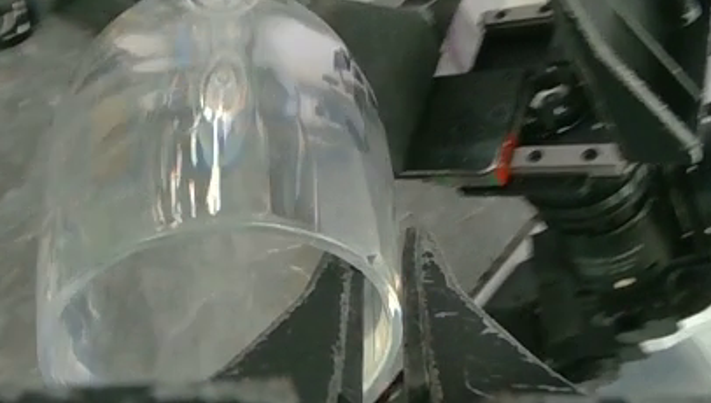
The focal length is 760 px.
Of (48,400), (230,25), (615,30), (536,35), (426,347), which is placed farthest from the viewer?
(536,35)

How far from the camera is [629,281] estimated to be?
0.35 meters

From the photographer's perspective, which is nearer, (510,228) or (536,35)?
(536,35)

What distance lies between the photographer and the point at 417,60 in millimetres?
291

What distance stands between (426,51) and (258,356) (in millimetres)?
226

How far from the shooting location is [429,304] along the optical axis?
0.341ft

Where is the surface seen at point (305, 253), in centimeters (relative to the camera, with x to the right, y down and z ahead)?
(-0.8, 0.9, 13.1)

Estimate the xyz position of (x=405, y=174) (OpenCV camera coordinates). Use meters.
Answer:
(0.019, -0.011, 0.286)

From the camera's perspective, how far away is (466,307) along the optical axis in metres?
0.10

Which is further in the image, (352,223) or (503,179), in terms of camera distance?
(503,179)

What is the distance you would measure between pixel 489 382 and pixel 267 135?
6.7 centimetres

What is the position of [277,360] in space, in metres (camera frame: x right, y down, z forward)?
(-0.009, 0.018, 0.087)

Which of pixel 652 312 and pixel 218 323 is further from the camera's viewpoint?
pixel 652 312

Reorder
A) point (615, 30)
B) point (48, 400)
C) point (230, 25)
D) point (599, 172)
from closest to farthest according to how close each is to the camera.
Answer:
point (48, 400) < point (230, 25) < point (615, 30) < point (599, 172)

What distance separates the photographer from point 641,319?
37.1cm

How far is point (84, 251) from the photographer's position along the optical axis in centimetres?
12.3

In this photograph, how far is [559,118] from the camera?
28.2cm

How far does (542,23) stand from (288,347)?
25.1cm

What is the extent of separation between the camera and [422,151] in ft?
0.94

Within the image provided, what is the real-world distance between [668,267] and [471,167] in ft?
0.43

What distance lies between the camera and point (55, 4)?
19.82 inches

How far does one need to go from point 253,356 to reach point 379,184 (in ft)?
0.21

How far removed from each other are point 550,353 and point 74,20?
0.40 m
